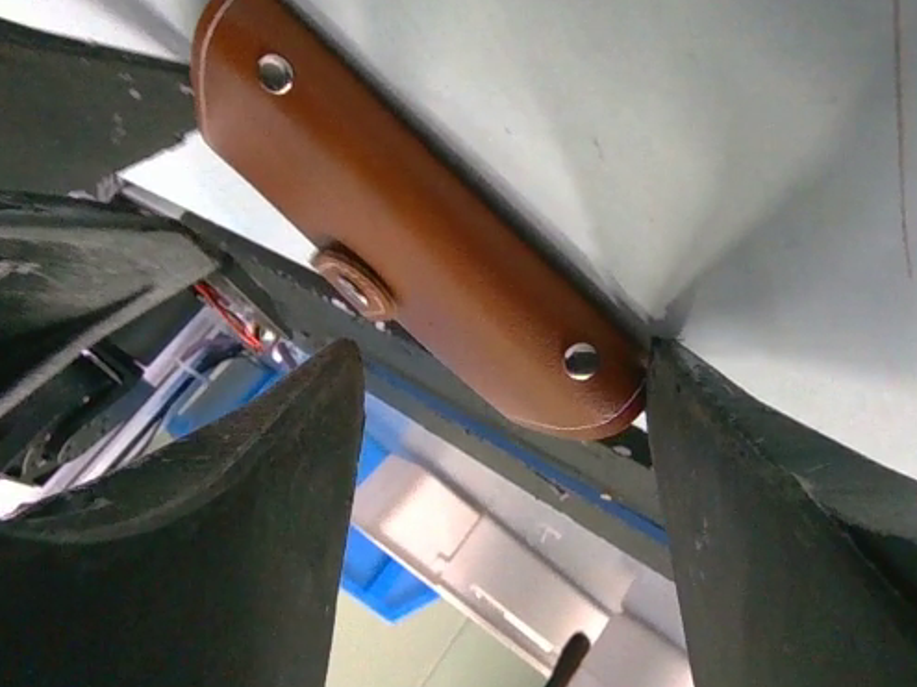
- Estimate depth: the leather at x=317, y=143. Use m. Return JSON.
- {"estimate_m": 0.137}
